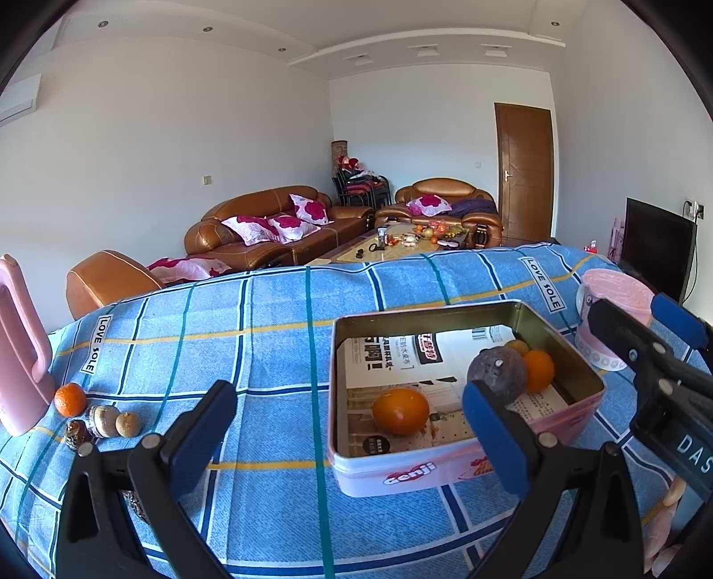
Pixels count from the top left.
Relative to the camera, the blue checked table at <268, 356> sits at a depth of 0.3 m.
From the viewpoint of this photo, pixel <214, 231> is 2.1 m away.
The distance between the lens and pixel <477, 103> is 2.9 m.
Judging by eye, pixel <372, 118> is 3.6 m from the camera.
The z-distance from the camera to pixel <242, 120> is 2.4 m.
distance from the blue checked table at <268, 356> to pixel <436, 337> is roughly 0.2 m
Pixel <436, 337> has a depth from the camera of 0.3 m.
Between pixel <251, 423> and pixel <286, 183>, the one lying at greater depth is pixel <286, 183>.
